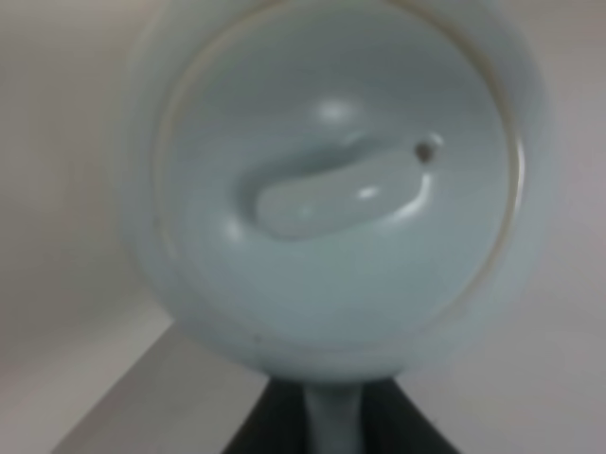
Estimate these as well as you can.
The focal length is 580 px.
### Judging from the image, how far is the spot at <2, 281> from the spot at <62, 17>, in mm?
92

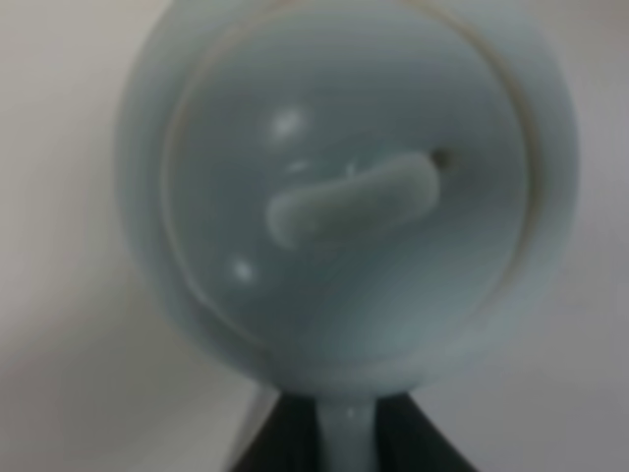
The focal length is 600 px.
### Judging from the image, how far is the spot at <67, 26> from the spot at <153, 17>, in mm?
25

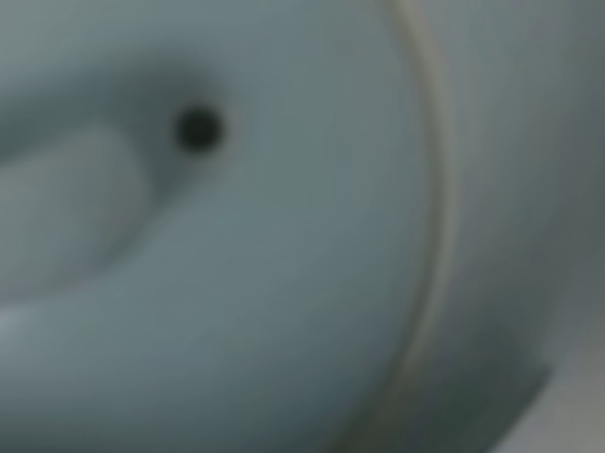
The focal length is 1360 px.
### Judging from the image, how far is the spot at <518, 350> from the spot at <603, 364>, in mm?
9

